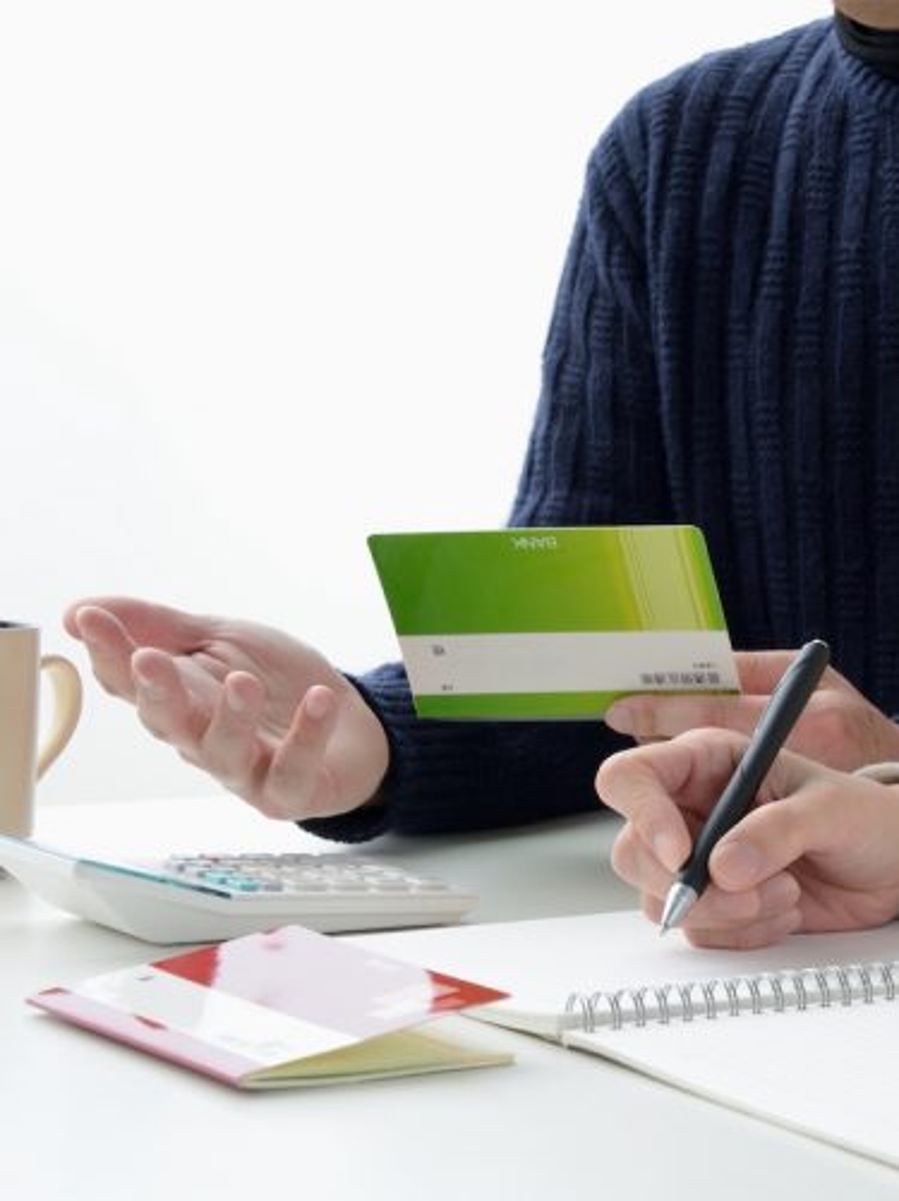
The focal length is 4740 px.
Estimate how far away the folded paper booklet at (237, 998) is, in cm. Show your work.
Edges: (81, 1029), (487, 986)
True span ≈ 13.9 cm
Apparent span = √((487 - 81)² + (1029 - 986)²) = 408 px
Distance from the camera = focal length × true span / apparent span = 4740 × 13.9 / 408 = 161.5 cm
